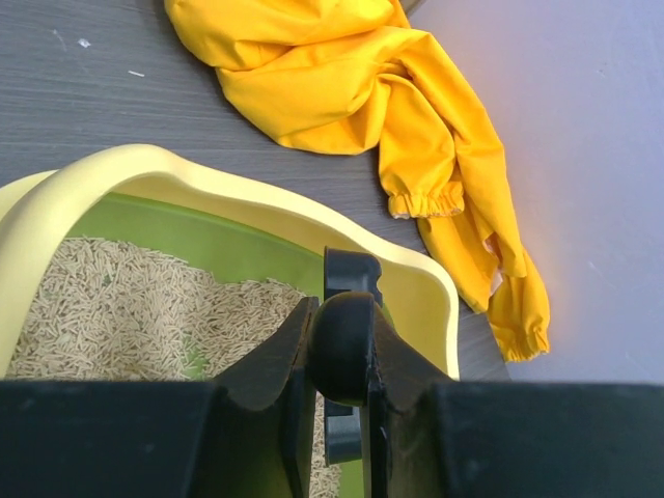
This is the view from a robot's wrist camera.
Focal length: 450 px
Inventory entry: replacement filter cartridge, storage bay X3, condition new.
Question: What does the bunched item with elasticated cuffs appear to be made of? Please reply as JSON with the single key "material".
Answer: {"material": "fabric"}

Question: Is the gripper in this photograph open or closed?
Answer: The gripper appears to be closed, with its fingers brought together.

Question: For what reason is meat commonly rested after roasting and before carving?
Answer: Resting allows the juices to settle, so that less liquid is lost when the meat is carved.

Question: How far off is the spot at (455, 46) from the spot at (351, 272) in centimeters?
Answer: 49.0 cm

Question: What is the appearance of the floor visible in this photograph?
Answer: The floor is grey with a streaked, wood-like grain.

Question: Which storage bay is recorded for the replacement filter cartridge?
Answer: The replacement filter cartridge is recorded in storage bay X3.

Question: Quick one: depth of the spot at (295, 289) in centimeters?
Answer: 34.6 cm

